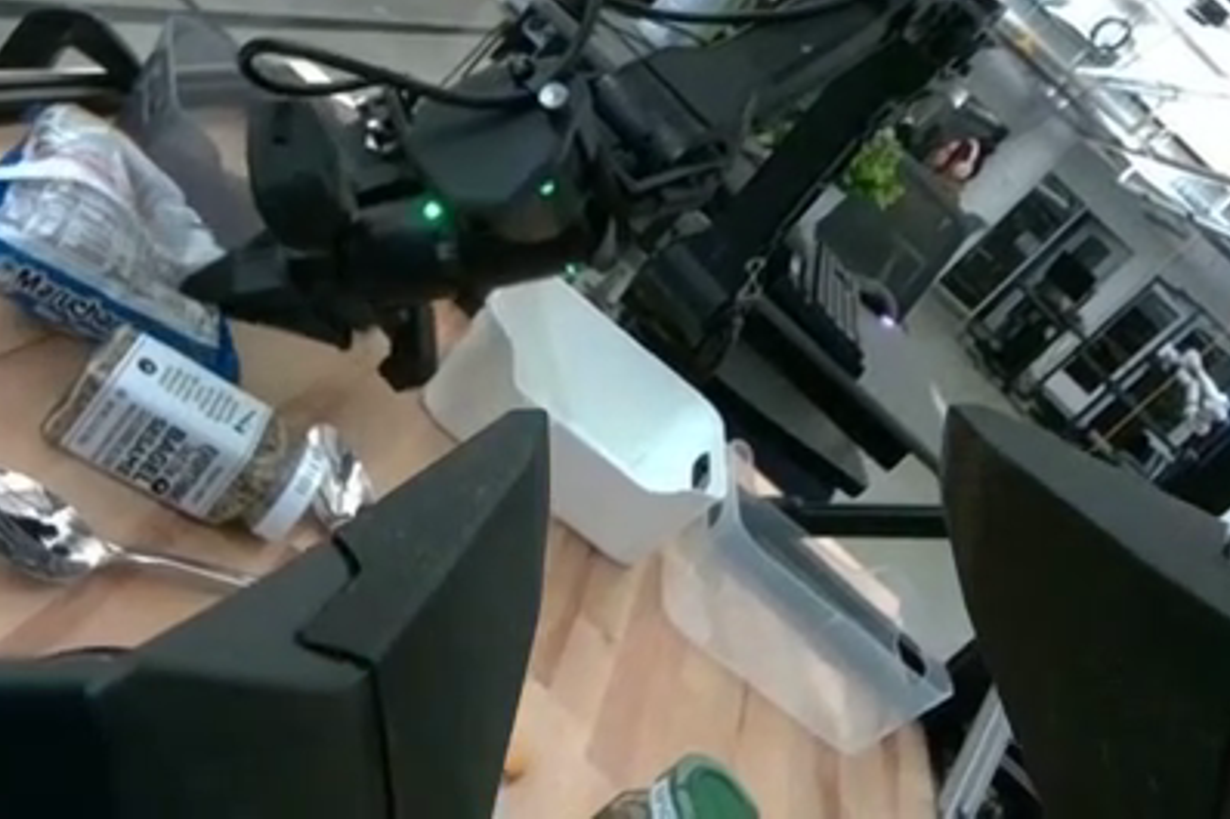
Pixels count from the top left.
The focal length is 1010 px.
The gripper's maximum opening is 10 centimeters. Is the barcode label seen at (168, 428) too wide to go between the fingers? Reply YES or NO.
NO
Determine whether the barcode label seen at (168, 428) must move left or right to become horizontally centred in the image.
Right
Tell me the move, in the camera's own directions (left/right, up/down, forward/back), that brings the barcode label seen at (168, 428) to where the packet seen at (78, 236) is.
5 centimeters left, then 8 centimeters up, then 3 centimeters forward
